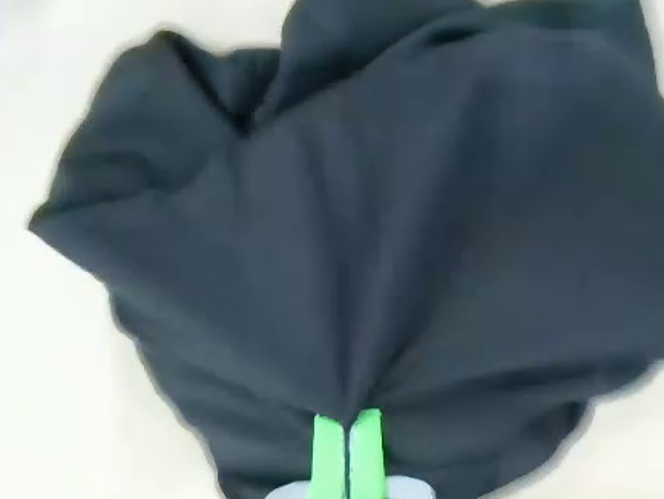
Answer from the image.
How far from the camera would you say the black garment near (x=391, y=234) is?
Options: 151 millimetres | 255 millimetres
=> 151 millimetres
What's the depth of the spot at (x=29, y=459) in this frame?
Options: 75 millimetres | 118 millimetres | 292 millimetres | 185 millimetres
=> 292 millimetres
From the camera's point of view, how much farther is the spot at (x=267, y=8) than the spot at (x=243, y=189)?
Options: 83 millimetres | 45 millimetres
=> 45 millimetres
Which object has the greater depth, the spot at (x=562, y=360) or the spot at (x=316, y=71)?
Options: the spot at (x=562, y=360) | the spot at (x=316, y=71)
=> the spot at (x=316, y=71)
Q: distance between the spot at (x=316, y=71) and the spot at (x=562, y=360)?
Options: 122 millimetres | 65 millimetres | 34 millimetres
=> 122 millimetres
Which has the larger depth value, the spot at (x=54, y=26) or the spot at (x=353, y=79)?
Options: the spot at (x=54, y=26) | the spot at (x=353, y=79)
=> the spot at (x=54, y=26)
So how far is the spot at (x=267, y=8) from the black garment near (x=391, y=234)?
Options: 31 millimetres | 61 millimetres | 118 millimetres
=> 118 millimetres
